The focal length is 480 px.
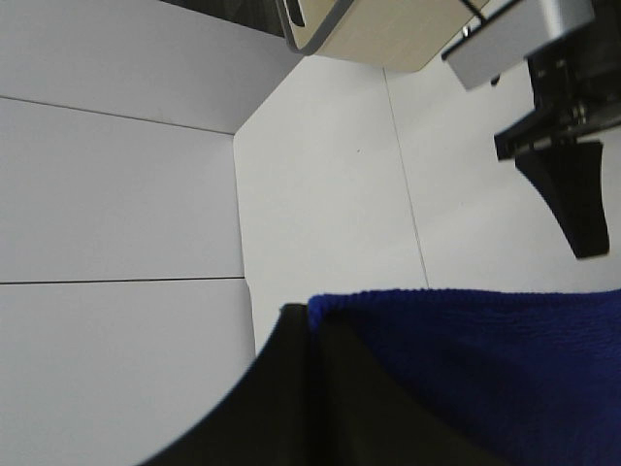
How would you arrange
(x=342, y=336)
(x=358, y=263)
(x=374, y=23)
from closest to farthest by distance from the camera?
(x=342, y=336)
(x=374, y=23)
(x=358, y=263)

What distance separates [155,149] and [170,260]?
0.282 meters

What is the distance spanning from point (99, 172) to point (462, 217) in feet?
2.670

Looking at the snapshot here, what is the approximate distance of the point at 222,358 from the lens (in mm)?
1101

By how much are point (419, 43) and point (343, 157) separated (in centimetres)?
26.8

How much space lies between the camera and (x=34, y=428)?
0.873 meters

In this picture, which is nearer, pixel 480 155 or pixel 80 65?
pixel 480 155

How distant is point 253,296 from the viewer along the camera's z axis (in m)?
1.153

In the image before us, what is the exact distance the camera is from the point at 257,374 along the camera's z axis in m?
0.084

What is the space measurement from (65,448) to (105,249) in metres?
0.387

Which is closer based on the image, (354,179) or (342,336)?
(342,336)

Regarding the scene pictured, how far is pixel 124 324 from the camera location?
101.6 centimetres

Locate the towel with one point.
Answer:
(485, 368)

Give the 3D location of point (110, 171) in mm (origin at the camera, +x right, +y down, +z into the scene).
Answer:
(-455, -93, 1103)

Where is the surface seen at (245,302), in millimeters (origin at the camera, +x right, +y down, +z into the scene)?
(-157, 223, 1177)

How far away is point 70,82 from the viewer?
111.6 cm

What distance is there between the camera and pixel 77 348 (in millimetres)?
953

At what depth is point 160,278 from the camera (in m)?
1.089
